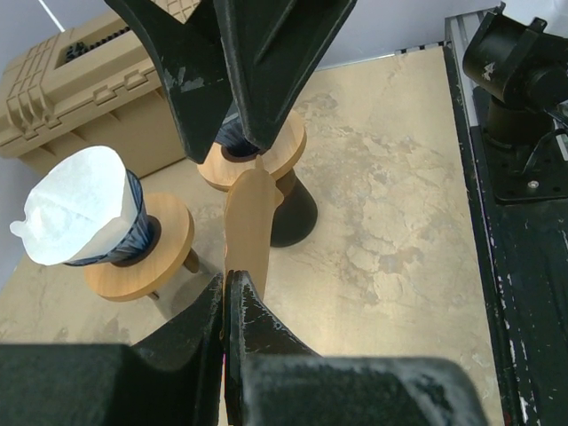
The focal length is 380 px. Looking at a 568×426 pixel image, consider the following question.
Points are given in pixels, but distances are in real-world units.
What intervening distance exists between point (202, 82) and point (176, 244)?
0.507 feet

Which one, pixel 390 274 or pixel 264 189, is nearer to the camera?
pixel 264 189

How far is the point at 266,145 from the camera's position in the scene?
0.581 feet

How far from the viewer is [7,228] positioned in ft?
2.066

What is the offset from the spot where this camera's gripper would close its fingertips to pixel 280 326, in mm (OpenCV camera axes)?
(19, 2, -55)

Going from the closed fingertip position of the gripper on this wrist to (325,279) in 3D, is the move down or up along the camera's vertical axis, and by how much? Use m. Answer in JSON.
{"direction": "down", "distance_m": 0.050}

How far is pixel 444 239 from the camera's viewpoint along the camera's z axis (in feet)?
1.413

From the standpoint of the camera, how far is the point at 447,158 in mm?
498

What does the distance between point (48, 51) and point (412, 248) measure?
61.2cm

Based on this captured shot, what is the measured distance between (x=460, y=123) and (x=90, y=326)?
0.568 m

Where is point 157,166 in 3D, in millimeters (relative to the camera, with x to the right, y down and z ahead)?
(-220, -80, 644)

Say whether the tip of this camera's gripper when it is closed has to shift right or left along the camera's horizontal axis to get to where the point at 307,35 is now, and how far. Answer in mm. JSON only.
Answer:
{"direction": "right", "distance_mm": 30}

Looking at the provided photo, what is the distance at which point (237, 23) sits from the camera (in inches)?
6.16

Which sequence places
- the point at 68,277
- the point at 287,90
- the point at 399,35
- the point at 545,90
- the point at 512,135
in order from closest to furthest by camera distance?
the point at 287,90 → the point at 545,90 → the point at 512,135 → the point at 68,277 → the point at 399,35

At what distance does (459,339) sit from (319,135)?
348mm

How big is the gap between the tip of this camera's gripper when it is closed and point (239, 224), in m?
0.024

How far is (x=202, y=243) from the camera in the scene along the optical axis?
528 millimetres

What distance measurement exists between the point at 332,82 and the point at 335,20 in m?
0.520

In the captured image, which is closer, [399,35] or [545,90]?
[545,90]

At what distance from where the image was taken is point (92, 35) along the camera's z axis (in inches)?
22.47

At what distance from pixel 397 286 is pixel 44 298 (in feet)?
1.668

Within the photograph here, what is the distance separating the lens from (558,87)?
371 mm

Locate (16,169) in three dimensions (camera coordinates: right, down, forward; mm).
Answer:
(-487, -80, 651)

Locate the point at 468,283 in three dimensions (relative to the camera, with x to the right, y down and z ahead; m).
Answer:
(0.182, 0.071, 0.393)

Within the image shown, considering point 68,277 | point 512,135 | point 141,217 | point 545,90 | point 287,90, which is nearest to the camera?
point 287,90

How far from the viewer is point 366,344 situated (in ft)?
1.257
